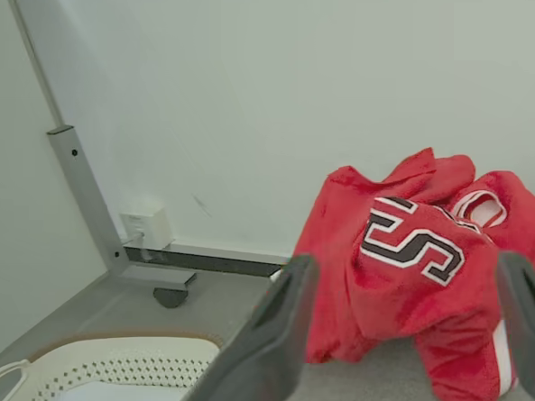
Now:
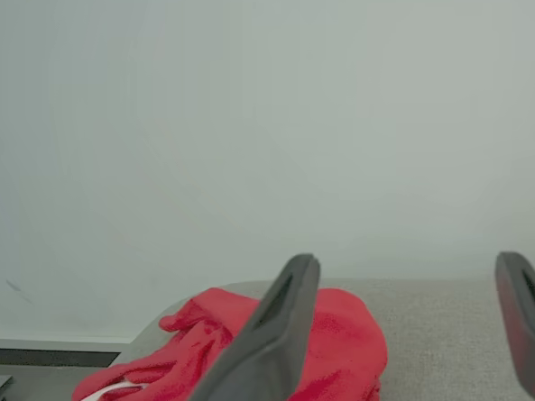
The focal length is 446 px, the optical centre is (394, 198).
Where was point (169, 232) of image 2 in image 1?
[327, 160]
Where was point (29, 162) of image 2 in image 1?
[220, 95]
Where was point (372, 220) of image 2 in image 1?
[508, 157]
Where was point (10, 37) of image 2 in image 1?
out of view
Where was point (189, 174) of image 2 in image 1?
[350, 108]
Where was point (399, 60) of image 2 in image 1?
out of view
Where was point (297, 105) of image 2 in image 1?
[450, 46]
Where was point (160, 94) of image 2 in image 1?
[332, 36]
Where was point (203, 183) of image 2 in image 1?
[360, 117]
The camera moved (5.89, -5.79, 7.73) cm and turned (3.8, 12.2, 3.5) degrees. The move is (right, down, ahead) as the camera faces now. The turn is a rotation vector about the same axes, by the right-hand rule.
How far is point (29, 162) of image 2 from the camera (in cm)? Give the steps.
Same point in image 1: (220, 95)
Lens distortion: too large to triangulate
Depth ≈ 65.4 cm
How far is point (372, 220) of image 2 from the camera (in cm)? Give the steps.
Same point in image 1: (508, 157)
Lens distortion: small
Corrected for the turn = (508, 157) rotated by (-3.8, -12.2, -3.5) degrees = (409, 184)
Disparity in x = 409 − 372 = 37 px
Pixels from centre = 409 − 394 = 15 px
Depth = (focal length × move right − pixels from centre × move ahead) / disparity = (446 × 5.89 − 15 × 7.73) / 37 = (2626.94 − 115.95) / 37 = 2510.99 / 37 = 67.9 cm
